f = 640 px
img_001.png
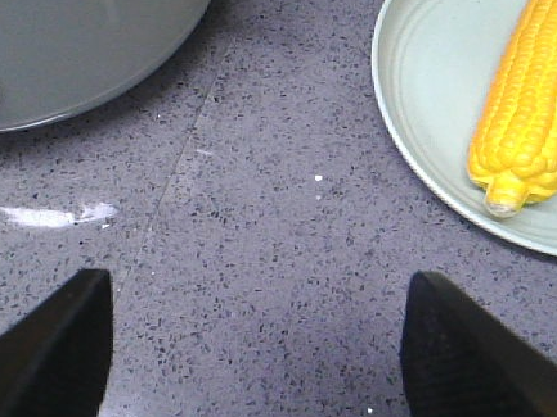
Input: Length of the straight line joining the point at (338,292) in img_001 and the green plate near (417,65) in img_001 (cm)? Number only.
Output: 13.4
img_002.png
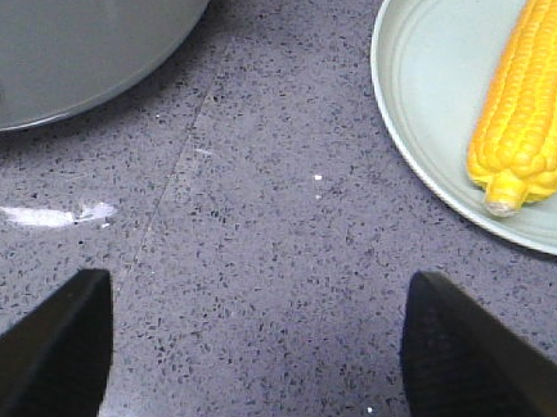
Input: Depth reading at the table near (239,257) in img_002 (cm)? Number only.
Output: 31.9
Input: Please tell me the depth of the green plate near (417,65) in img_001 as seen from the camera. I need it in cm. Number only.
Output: 35.1
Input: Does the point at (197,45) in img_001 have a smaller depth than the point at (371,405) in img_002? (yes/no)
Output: No
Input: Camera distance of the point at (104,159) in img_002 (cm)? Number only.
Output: 33.1
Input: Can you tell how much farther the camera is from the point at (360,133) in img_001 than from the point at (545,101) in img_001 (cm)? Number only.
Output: 4.7
